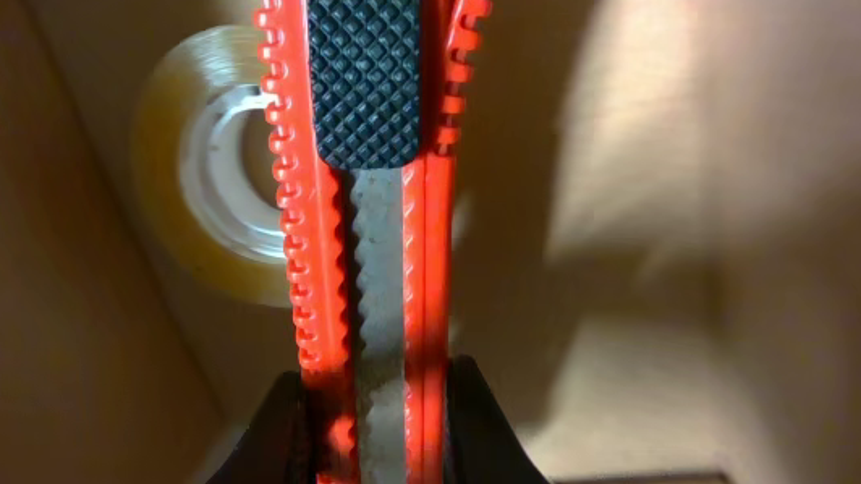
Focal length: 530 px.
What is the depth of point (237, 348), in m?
0.138
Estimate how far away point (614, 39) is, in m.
0.097
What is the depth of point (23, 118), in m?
0.107
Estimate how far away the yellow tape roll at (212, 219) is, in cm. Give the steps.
True size ≈ 5.0 cm
Edge pixels: (190, 37), (216, 287)
Apparent size = sqrt((216 - 190)^2 + (287 - 37)^2) = 251 px
Depth = focal length * true size / apparent size = 530 * 5.0 / 251 = 10.6 cm
